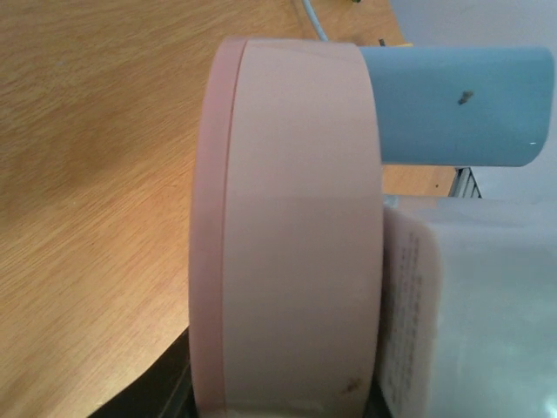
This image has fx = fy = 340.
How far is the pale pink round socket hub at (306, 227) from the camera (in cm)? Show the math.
Real size: about 3.1 cm
Edge pixels: (191, 226), (382, 229)
Apparent size = sqrt((382 - 191)^2 + (229 - 226)^2) = 191 px
Depth = focal length * real size / apparent size = 340 * 3.1 / 191 = 5.5 cm
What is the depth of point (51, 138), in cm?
18.7
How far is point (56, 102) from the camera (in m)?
0.191
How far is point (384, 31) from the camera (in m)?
0.514
